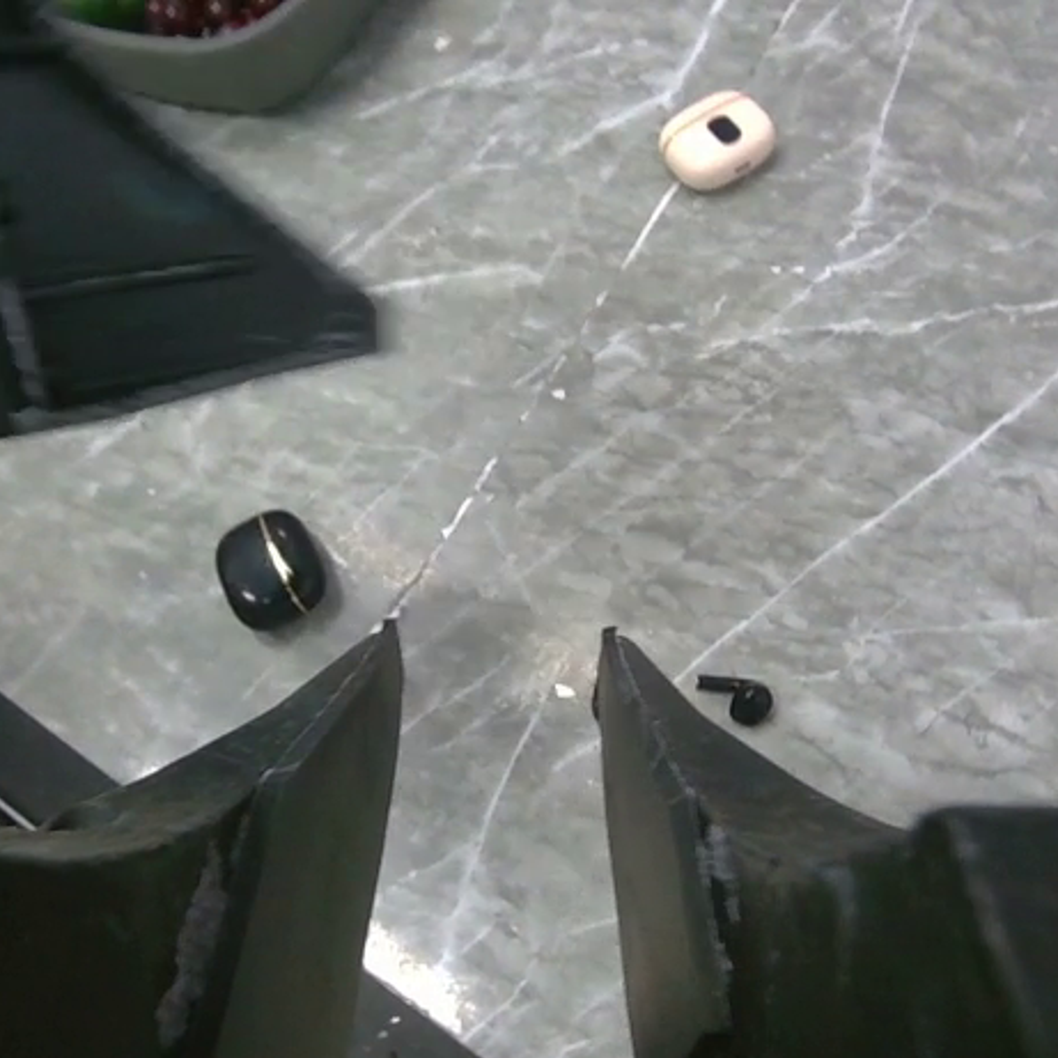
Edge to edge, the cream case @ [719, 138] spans 52 millimeters.
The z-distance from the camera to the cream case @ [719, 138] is 441 millimeters.
